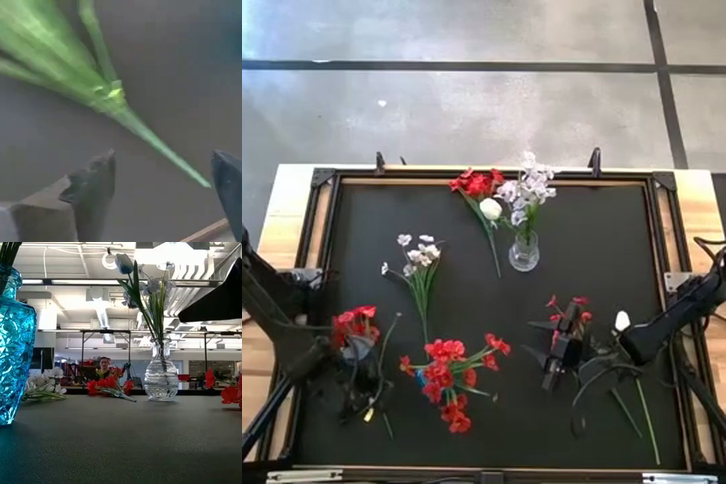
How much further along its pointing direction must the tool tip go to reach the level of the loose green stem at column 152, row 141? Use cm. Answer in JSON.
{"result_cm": 6.8}

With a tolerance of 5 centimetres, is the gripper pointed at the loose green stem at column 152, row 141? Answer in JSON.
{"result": true}

